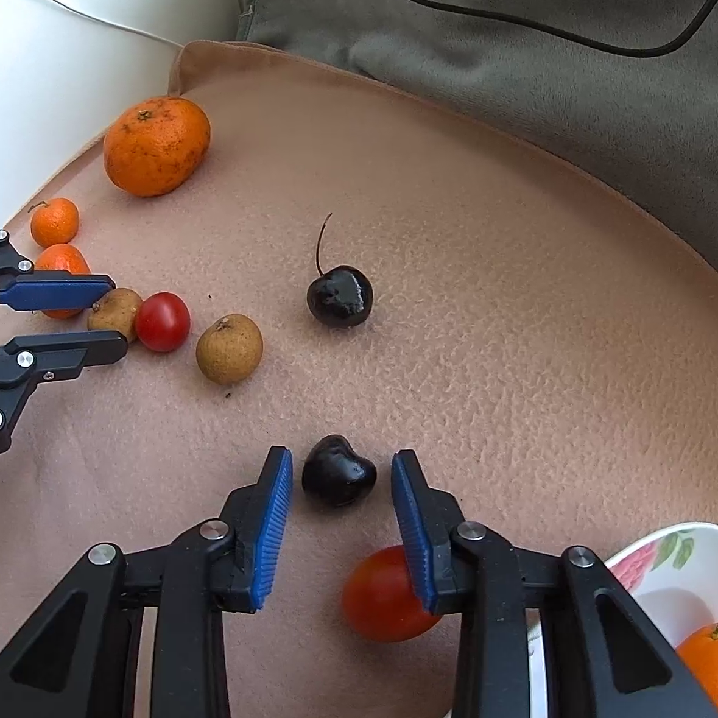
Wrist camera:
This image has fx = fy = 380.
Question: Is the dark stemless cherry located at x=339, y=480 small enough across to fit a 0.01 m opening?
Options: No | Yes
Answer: No

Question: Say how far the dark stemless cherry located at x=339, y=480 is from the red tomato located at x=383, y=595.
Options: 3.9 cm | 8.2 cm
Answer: 3.9 cm

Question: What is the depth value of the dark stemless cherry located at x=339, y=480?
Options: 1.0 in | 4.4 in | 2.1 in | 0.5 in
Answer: 4.4 in

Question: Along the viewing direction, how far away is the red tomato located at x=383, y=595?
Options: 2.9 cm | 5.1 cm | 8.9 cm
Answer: 8.9 cm

